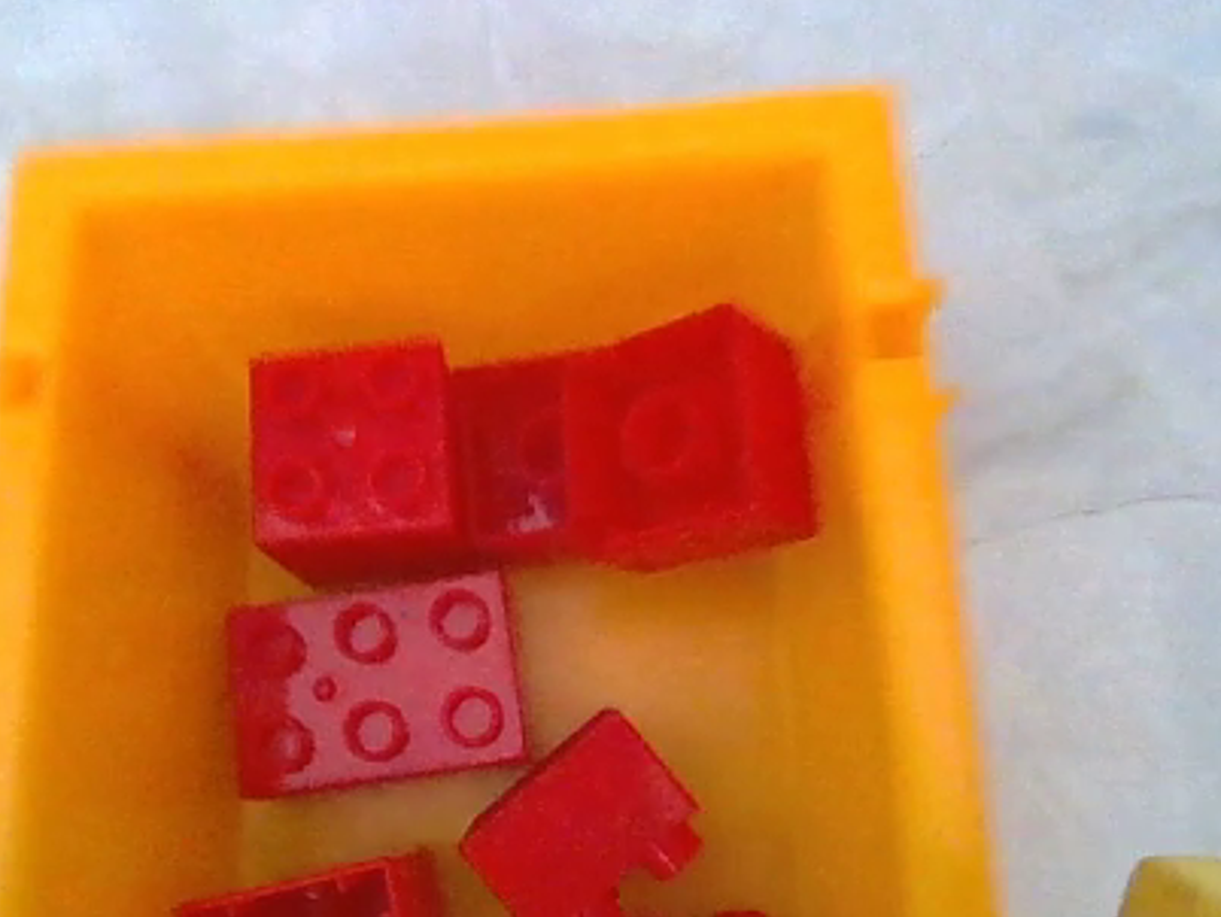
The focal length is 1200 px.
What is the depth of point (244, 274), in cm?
17.2
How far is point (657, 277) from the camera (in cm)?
17.2
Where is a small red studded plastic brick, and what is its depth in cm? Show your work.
Location: (599, 809)
Opposite edges: (507, 908), (666, 767)
Span in pixels = √((666 − 507)² + (908 − 767)²) = 213 px
Physical span ≈ 3.1 cm
Depth = focal length × physical span / span in pixels = 1200 × 3.1 / 213 = 17.5 cm
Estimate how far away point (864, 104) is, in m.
0.153
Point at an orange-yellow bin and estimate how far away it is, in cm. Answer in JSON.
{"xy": [776, 232], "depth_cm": 16.1}
